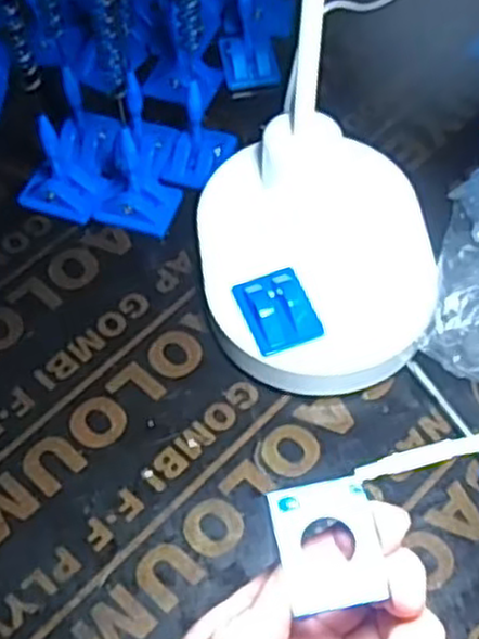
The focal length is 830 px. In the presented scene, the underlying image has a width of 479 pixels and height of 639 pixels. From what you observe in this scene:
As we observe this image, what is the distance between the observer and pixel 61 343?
1.461ft

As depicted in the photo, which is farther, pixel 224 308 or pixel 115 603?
pixel 224 308

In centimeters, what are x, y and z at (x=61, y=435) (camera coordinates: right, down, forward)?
(-9.0, 5.9, 41.4)

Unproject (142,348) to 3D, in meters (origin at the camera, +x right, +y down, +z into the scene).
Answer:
(-0.051, 0.017, 0.442)

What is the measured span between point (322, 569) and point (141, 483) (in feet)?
0.528

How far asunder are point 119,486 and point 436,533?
0.153 meters

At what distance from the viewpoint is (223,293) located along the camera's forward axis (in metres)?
0.429

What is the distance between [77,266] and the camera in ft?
1.558

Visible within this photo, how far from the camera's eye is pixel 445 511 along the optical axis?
1.255ft

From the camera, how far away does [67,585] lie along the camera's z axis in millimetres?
370

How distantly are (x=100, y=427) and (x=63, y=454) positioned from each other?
0.022 metres

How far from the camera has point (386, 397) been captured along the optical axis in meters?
0.419

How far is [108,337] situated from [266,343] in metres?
0.092

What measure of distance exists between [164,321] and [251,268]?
0.183 feet

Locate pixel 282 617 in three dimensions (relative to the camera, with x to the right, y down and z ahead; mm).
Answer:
(13, 92, 246)

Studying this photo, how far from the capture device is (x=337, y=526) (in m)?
0.261

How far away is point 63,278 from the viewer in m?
0.471

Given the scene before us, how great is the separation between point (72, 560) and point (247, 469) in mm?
94

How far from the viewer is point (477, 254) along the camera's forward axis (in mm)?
416
